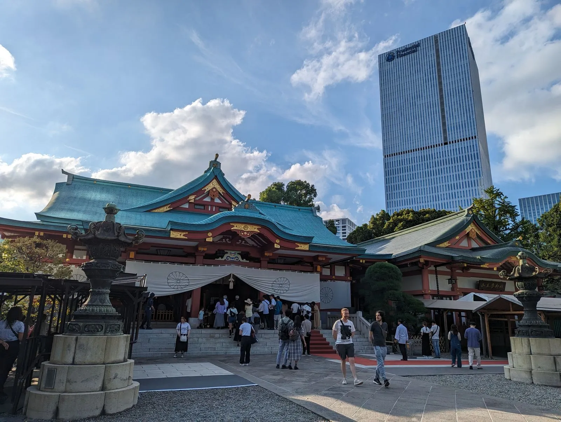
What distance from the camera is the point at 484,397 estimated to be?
7.32m

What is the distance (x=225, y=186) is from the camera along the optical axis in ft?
67.9

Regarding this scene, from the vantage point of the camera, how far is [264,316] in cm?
1653

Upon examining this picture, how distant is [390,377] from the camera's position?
9.18m

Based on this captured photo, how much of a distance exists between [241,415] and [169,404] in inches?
56.3

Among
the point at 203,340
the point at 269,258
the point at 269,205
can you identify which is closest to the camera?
the point at 203,340

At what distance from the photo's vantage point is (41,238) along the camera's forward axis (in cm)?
1558

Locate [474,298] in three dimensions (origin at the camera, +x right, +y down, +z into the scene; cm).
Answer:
(945, 429, 1772)

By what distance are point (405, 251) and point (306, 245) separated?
251 inches

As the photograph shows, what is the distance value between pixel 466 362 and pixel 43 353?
522 inches

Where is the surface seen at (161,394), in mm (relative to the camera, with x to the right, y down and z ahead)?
(-2273, 3514, 6938)

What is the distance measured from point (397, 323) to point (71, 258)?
15054 mm

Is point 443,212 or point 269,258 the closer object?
point 269,258

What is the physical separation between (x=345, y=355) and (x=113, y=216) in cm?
578

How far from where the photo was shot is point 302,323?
1402 cm

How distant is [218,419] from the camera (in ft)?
18.1

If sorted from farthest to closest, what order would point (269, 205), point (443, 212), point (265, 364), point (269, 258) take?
point (443, 212) → point (269, 205) → point (269, 258) → point (265, 364)

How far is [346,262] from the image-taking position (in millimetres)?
21531

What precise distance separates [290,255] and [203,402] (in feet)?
44.1

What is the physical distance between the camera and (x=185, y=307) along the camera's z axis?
16.9m

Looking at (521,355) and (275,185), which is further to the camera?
(275,185)

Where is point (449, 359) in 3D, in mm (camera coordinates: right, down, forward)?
(6703, 5890, 14398)

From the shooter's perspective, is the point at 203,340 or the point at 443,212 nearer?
the point at 203,340
